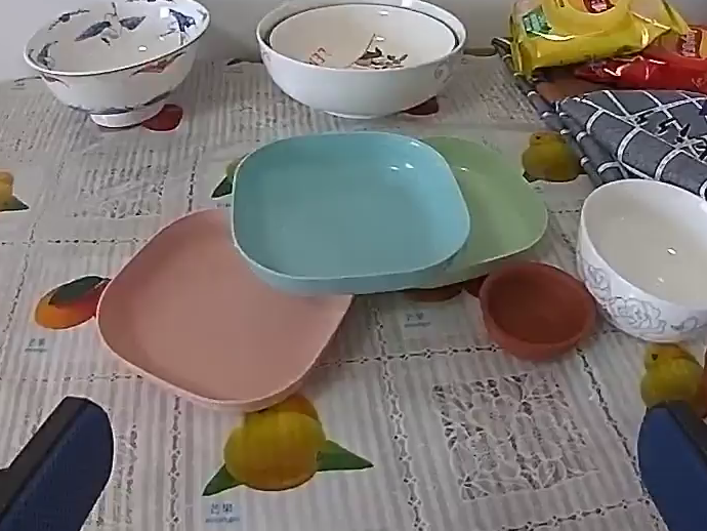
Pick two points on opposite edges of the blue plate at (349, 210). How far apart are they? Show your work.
True size ≈ 14.6 cm
Opposite edges: (232, 212), (468, 212)
Size in pixels = 468 - 232 = 236 px
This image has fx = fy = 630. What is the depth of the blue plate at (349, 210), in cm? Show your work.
Distance from the camera = focal length × true size / size in pixels = 630 × 14.6 / 236 = 39.0 cm
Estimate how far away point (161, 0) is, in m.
0.60
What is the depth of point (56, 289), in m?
0.40
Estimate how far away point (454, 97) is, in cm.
61.5
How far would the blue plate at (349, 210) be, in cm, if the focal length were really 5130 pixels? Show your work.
Distance from the camera = focal length × true size / size in pixels = 5130 × 14.6 / 236 = 317.4 cm
